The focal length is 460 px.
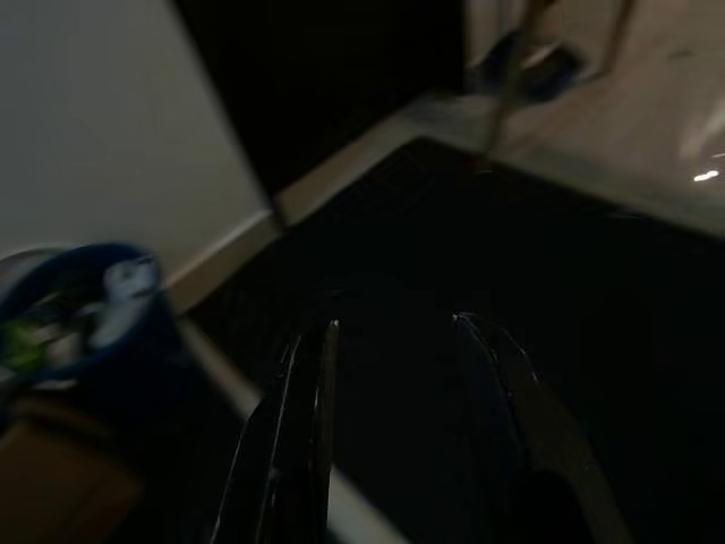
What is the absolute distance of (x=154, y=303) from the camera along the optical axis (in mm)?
859

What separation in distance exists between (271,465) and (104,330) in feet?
2.918

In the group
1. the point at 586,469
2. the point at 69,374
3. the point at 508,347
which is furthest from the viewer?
the point at 69,374

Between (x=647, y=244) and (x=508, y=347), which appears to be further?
(x=647, y=244)

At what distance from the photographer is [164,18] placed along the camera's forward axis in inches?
34.38

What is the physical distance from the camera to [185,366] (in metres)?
0.981

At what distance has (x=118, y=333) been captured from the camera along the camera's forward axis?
819 mm

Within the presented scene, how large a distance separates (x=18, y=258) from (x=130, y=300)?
0.250 m

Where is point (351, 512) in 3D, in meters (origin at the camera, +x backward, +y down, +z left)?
(-0.740, 0.398, 0.016)

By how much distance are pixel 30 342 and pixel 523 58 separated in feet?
3.763

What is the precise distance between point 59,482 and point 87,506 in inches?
2.96

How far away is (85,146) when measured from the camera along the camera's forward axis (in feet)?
2.889

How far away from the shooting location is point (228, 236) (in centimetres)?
118.3

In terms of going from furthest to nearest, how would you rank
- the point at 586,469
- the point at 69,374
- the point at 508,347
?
the point at 69,374
the point at 508,347
the point at 586,469

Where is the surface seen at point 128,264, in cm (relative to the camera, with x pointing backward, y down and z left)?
(-89.8, 0.0, 45.2)

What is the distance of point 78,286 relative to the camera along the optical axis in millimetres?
895

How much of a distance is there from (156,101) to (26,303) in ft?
1.513

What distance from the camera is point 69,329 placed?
846 mm

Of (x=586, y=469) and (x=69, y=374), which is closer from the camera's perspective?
(x=586, y=469)

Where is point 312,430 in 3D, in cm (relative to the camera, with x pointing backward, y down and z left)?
(-7.1, 2.5, 0.8)

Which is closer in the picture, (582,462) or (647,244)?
(582,462)

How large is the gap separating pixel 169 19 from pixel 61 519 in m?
0.907

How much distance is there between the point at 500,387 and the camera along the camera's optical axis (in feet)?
0.249
